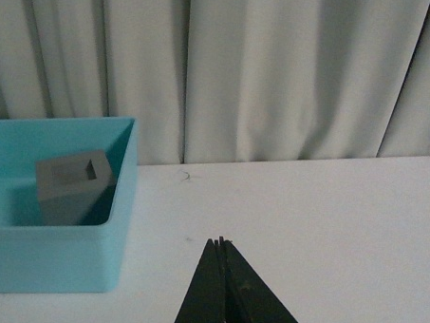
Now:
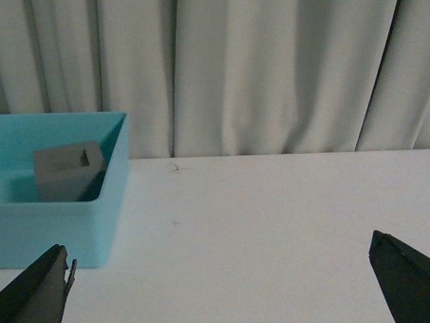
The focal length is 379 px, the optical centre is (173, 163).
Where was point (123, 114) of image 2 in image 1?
[132, 120]
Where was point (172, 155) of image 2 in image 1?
[182, 161]
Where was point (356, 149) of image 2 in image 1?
[378, 155]
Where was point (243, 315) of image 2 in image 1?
out of view
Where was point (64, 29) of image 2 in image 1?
[67, 29]
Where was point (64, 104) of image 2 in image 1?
[67, 106]
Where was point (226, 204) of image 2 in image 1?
[243, 217]
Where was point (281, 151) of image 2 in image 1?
[298, 157]
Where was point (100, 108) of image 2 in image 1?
[106, 112]
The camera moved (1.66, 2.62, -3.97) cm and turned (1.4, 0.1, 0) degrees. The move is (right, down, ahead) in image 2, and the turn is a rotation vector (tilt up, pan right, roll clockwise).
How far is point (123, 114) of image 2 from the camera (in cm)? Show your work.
Same point in image 1: (132, 120)
Lens distortion: small
Corrected for the turn = (132, 120) rotated by (-1.4, -0.1, 0) degrees = (131, 129)
Disparity in y = 129 − 114 = 15 px
Pixels from centre = 129 − 163 = -34 px
Depth = (focal length × move down − pixels from centre × move ahead) ÷ disparity = (379 × 2.62 − (-34) × (-3.97)) ÷ 15 = (992.98 − 134.98) ÷ 15 = 858 ÷ 15 = 57.2 cm
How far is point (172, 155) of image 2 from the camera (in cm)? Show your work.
Same point in image 1: (182, 161)
Lens distortion: small
Corrected for the turn = (182, 161) rotated by (-1.4, -0.1, 0) degrees = (181, 170)
Disparity in y = 170 − 155 = 15 px
Pixels from centre = 170 − 163 = 7 px
Depth = (focal length × move down − pixels from centre × move ahead) ÷ disparity = (379 × 2.62 − 7 × (-3.97)) ÷ 15 = (992.98 − (-27.79)) ÷ 15 = 1020.77 ÷ 15 = 68.1 cm
